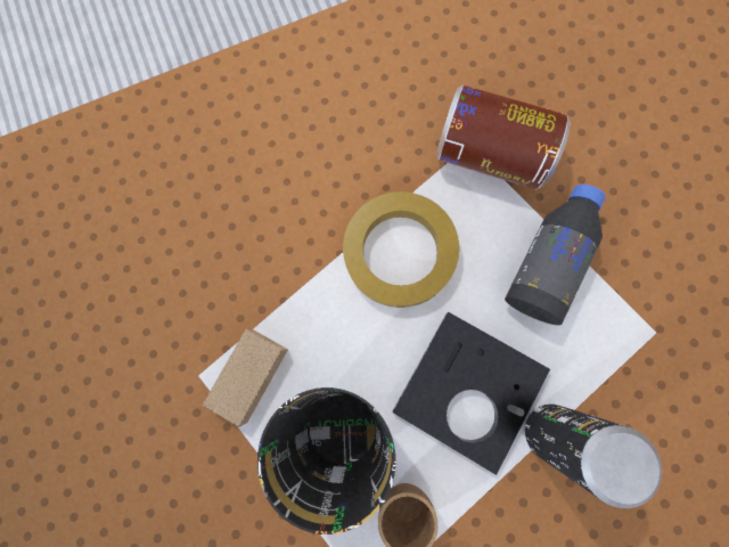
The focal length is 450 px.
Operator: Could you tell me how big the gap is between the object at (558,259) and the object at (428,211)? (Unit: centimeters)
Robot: around 5 centimetres
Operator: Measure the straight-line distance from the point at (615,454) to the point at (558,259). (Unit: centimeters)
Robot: around 17 centimetres
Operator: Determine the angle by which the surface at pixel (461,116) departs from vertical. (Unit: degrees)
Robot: around 74 degrees
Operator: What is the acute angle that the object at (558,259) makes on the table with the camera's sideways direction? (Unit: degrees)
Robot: around 62 degrees
